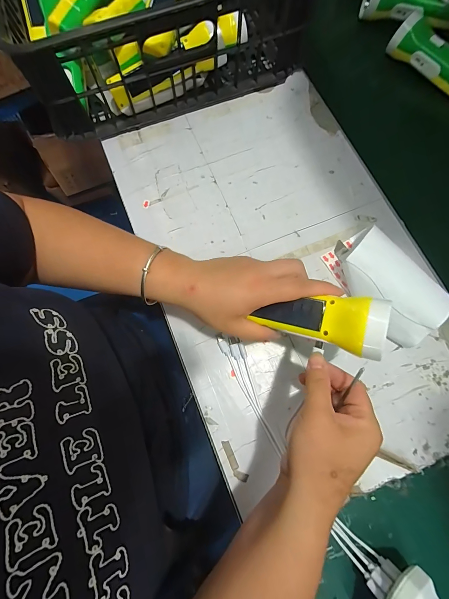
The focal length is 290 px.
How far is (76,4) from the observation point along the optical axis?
0.324 meters

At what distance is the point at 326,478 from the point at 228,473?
0.139 meters

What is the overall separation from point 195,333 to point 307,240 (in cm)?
18.9

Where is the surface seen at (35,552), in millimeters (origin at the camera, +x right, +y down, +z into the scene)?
(-100, 133, 153)

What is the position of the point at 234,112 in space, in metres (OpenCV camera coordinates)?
(0.013, -0.282, 0.421)

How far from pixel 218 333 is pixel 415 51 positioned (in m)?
0.498

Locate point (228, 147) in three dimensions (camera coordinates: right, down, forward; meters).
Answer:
(0.004, -0.222, 0.407)

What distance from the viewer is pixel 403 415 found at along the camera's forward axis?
0.336m

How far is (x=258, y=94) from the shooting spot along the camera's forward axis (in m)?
0.424

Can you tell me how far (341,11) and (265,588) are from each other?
771 mm

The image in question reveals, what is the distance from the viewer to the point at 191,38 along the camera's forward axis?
36.5 cm

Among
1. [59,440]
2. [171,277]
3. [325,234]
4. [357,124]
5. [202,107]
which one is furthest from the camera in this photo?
[357,124]

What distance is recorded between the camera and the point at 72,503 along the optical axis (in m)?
0.176

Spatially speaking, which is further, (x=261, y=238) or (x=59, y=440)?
(x=261, y=238)

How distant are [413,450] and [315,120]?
1.460 feet

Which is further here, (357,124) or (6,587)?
(357,124)

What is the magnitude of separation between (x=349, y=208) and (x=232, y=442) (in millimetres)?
329

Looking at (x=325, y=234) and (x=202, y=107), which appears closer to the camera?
(x=325, y=234)

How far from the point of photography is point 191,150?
40.7 cm

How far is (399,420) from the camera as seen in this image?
1.099 ft

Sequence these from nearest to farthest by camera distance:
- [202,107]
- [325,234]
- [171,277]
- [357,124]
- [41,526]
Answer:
[41,526]
[171,277]
[325,234]
[202,107]
[357,124]

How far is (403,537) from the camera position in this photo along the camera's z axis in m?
0.316

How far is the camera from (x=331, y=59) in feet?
1.673
